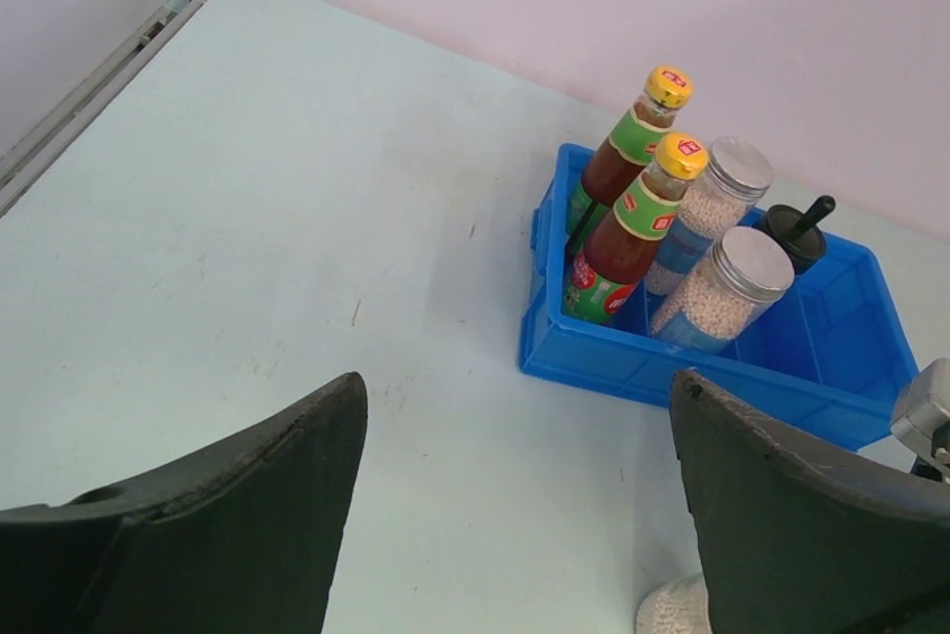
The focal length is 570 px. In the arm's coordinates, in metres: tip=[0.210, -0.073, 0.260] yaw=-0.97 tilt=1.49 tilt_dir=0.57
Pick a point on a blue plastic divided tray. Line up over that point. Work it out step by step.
Blue plastic divided tray: at (791, 350)
Spot straight below the gripper: (385, 573)
Offset right in the picture ≈ 0.337 m
Offset up in the picture ≈ 0.202 m
Picture right, in the arm's axes = (cos(yaw), sin(yaw)) = (cos(-0.97), sin(-0.97)) = (0.565, -0.825)
Picture up, in the arm's axes = (-sin(yaw), cos(yaw)) = (0.825, 0.565)
Move = offset right × picture right + offset up × picture up = 0.337 × (0.565, -0.825) + 0.202 × (0.825, 0.565) = (0.357, -0.164) m
Goal = tip + move = (0.210, -0.073) + (0.357, -0.164) = (0.567, -0.237) m
Distance to move = √(0.357² + (-0.164)²) = 0.393 m
Lined up before moving (within 0.02 m)? 0.393 ≥ 0.02, so no
